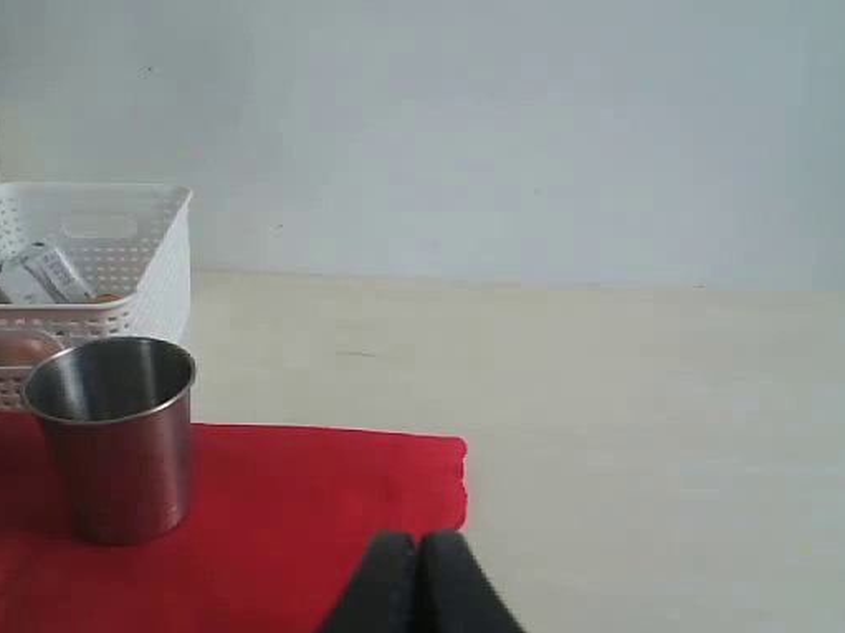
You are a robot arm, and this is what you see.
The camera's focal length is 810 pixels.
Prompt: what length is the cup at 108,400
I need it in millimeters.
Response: ~100 millimeters

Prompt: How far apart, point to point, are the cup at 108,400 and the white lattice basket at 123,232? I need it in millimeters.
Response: ~253 millimeters

